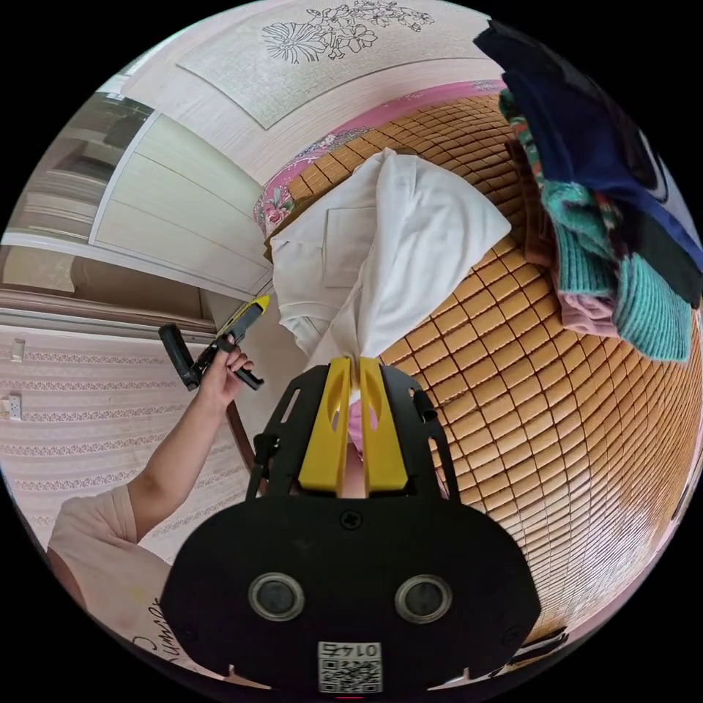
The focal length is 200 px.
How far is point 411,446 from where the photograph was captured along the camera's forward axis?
0.07 meters

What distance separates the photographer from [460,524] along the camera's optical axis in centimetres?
4.0

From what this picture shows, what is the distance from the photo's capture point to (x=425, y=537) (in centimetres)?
3.8

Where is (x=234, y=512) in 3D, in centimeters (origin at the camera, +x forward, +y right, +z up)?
(4.2, -3.3, -4.3)

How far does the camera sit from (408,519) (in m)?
0.04

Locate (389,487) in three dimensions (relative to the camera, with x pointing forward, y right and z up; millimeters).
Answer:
(57, 11, -41)

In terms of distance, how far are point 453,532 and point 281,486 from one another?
52 mm

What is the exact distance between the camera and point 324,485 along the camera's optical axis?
0.06m

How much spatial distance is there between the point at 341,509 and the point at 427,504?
23mm

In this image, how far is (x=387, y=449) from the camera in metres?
0.07

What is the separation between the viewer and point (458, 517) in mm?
41

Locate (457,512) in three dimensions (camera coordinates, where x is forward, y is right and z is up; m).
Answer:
(0.043, 0.029, -0.043)

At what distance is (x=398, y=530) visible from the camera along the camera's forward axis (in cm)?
4.0

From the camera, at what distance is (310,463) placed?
0.208ft

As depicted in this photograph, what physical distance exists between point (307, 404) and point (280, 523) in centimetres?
4.9
